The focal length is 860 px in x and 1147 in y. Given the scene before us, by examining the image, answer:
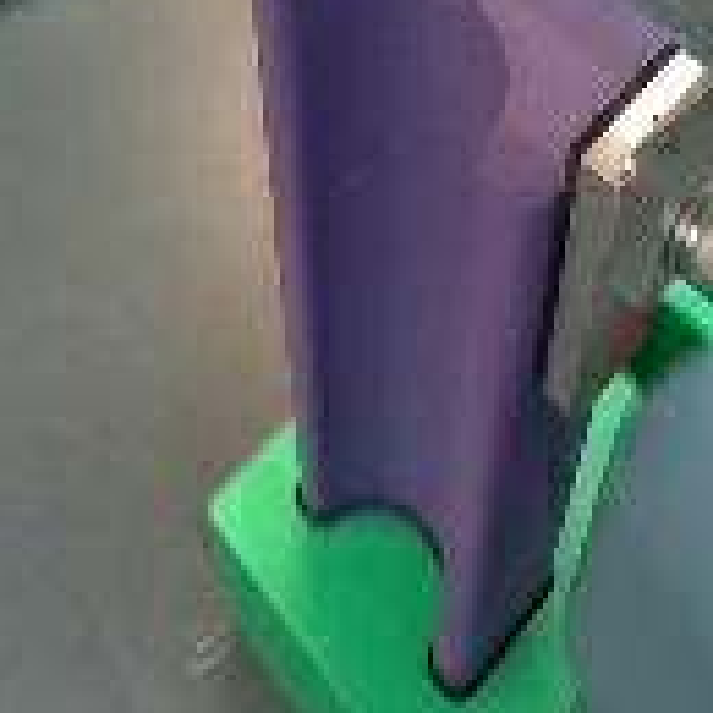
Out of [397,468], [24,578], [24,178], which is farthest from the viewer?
[24,178]

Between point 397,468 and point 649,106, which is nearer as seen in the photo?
point 649,106

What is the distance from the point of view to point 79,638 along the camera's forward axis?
26.1 cm

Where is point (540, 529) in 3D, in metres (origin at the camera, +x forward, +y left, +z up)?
(0.177, -0.038, -0.027)

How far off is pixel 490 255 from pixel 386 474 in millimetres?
105

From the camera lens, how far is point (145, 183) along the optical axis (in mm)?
352

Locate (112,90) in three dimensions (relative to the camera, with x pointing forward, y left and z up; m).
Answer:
(0.379, 0.106, 0.087)

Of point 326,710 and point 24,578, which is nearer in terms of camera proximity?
point 326,710

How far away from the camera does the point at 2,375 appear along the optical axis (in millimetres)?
308

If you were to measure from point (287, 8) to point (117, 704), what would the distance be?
0.18 meters

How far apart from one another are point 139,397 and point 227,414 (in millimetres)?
32

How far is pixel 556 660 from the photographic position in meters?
0.20

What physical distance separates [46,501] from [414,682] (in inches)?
5.65

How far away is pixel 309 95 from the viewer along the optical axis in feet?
0.47

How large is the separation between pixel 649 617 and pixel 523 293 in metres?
0.04

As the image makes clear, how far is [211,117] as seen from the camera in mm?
370

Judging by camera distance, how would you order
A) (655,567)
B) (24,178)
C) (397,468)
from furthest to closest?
(24,178) → (397,468) → (655,567)

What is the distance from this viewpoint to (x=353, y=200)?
16.1 cm

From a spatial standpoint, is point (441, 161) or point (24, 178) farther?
point (24, 178)

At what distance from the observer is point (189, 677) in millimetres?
255

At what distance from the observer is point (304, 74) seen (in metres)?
0.14

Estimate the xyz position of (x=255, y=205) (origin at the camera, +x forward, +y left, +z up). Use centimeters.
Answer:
(34.5, 4.0, 4.5)

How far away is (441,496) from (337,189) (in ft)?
0.23
